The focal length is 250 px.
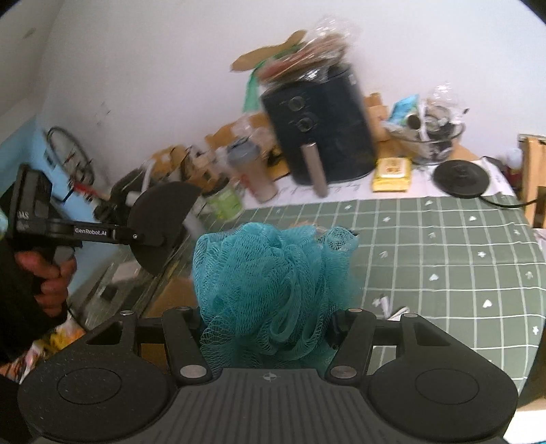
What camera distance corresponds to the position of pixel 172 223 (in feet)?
0.952

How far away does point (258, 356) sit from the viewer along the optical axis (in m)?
0.104

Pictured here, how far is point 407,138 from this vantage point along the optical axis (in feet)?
1.639

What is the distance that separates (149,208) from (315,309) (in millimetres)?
244

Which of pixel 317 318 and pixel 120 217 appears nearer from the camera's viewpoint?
pixel 317 318

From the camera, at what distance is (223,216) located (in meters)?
0.740

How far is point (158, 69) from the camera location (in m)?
0.991

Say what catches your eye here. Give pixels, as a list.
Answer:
- teal mesh bath pouf (273, 290)

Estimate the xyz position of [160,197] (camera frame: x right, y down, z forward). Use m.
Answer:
(-0.130, -0.047, 0.282)

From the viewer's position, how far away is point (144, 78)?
1054 millimetres

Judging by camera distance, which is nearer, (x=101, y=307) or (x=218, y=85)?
(x=101, y=307)

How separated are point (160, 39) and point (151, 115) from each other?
48.1 cm

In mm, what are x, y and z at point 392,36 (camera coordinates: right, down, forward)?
(390, -639, 552)

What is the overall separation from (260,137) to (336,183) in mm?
383

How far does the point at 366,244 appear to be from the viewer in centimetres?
48.1

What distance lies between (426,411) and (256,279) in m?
0.076

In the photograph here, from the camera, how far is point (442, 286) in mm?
343

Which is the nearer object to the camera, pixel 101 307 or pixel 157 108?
pixel 101 307
